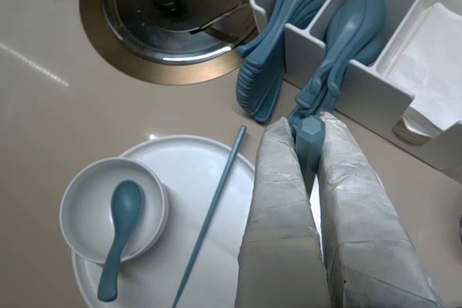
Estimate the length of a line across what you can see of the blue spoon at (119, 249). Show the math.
Actual size ≈ 13.6 cm
Edge pixels: (112, 301), (130, 180)
Size in the image = √((130 − 112)² + (301 − 180)²) = 122 px
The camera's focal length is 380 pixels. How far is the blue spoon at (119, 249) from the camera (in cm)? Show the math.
Distance = focal length × actual size / size in the image = 380 × 13.6 / 122 = 42.4 cm
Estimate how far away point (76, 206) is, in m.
0.44
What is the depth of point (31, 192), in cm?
48.7
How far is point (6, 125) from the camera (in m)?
0.51
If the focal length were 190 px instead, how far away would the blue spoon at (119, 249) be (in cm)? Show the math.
Distance = focal length × actual size / size in the image = 190 × 13.6 / 122 = 21.2 cm
